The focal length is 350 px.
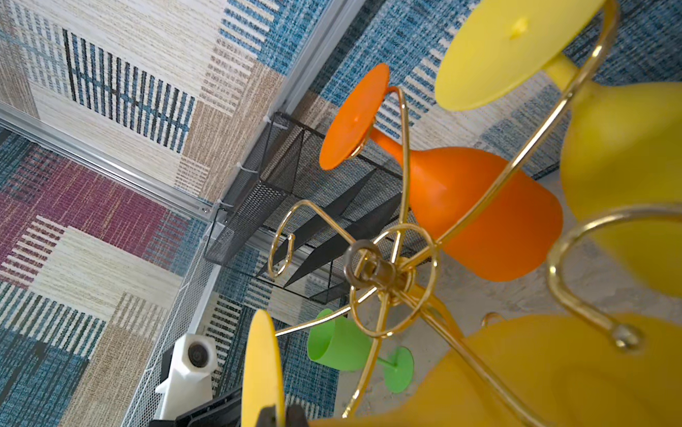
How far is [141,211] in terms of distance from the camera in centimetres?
74.4

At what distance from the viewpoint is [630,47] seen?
0.453m

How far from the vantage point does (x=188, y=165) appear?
2.305ft

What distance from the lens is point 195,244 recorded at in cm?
79.1

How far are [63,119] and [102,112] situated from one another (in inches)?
4.67

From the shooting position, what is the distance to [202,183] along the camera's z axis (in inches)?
29.31

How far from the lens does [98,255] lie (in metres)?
0.656

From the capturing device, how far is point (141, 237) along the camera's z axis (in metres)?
0.722

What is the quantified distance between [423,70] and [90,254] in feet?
2.274

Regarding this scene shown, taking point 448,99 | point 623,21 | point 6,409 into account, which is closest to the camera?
point 448,99

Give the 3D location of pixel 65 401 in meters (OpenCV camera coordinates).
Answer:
(-0.489, 0.314, 0.534)

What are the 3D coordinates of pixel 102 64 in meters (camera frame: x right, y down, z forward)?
(-0.391, -0.229, 0.523)

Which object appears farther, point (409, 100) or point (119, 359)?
point (119, 359)

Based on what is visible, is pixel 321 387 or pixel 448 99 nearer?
pixel 448 99

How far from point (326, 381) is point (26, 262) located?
0.685 meters

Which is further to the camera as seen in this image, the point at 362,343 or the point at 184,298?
the point at 184,298

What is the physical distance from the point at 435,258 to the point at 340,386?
65.9 centimetres

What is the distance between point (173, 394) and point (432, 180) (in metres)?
0.262

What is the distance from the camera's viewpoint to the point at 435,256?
18.7 cm

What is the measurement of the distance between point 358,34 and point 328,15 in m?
0.079

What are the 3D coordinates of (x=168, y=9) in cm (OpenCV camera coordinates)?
(-23.3, -25.7, 44.9)

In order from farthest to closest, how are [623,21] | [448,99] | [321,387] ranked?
[321,387] > [623,21] > [448,99]

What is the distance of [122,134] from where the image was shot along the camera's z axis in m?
0.655
